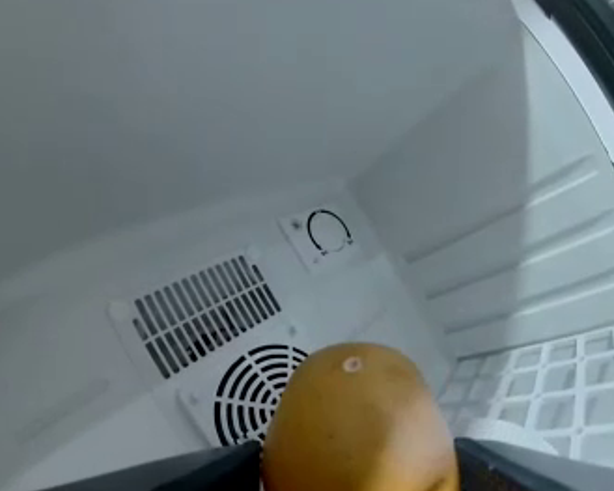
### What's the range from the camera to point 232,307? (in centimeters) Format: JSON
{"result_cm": 18.0}

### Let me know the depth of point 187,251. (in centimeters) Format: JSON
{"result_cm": 18.4}

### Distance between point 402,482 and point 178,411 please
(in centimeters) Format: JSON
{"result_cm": 13.1}

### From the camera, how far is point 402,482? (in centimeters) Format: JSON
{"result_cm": 4.8}

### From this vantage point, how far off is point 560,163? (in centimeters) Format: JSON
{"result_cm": 15.1}

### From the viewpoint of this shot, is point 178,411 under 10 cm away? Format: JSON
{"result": false}

